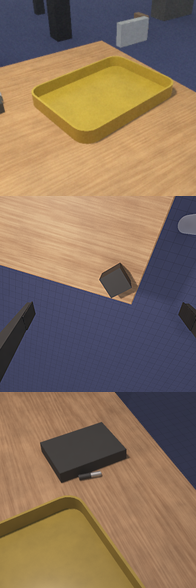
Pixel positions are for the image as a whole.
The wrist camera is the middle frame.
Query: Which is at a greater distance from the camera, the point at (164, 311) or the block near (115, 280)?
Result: the point at (164, 311)
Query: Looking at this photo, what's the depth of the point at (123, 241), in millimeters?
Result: 204 millimeters
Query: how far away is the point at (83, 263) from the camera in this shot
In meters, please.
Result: 0.223 meters
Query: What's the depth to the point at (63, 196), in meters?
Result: 0.193 meters
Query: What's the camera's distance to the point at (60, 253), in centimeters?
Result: 22.3 centimeters
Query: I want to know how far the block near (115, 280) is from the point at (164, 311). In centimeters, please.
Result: 97.3 centimeters
